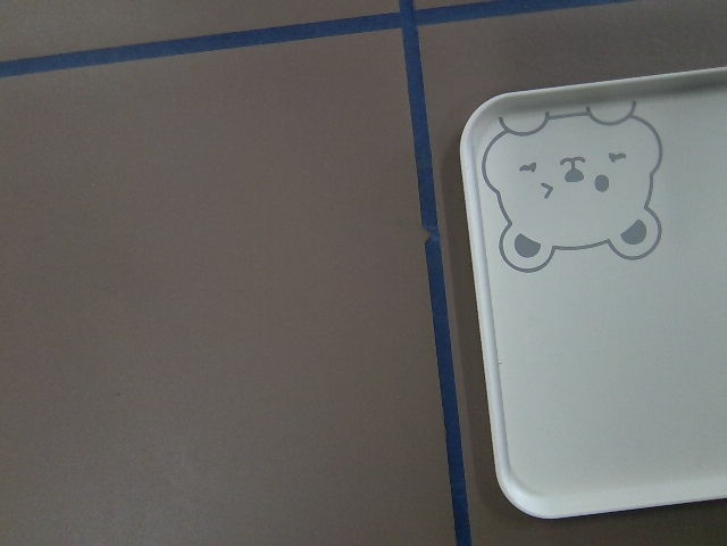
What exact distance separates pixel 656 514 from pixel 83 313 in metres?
0.40

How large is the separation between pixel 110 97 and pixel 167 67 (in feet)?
0.14

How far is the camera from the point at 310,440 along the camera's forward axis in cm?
34.6

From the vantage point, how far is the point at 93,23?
338 mm

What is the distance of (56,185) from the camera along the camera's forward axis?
34.2cm

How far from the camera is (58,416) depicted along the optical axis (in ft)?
1.15

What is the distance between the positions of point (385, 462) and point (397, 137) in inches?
8.28

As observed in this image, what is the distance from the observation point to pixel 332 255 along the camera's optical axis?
0.34m

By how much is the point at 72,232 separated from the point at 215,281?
0.10 m

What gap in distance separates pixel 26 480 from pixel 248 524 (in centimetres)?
15.2

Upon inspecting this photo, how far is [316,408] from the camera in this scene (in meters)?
0.34

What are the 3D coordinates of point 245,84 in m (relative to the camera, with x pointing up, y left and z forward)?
(0.122, 0.075, 0.337)

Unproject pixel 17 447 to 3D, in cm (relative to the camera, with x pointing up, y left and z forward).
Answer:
(-11.4, 23.1, 35.0)

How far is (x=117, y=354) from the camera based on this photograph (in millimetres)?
346

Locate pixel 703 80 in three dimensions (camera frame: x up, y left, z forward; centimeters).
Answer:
(12.2, -21.1, 32.7)

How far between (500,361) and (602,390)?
0.224 feet

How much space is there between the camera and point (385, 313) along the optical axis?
0.34 meters

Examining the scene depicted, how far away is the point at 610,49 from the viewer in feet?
1.09
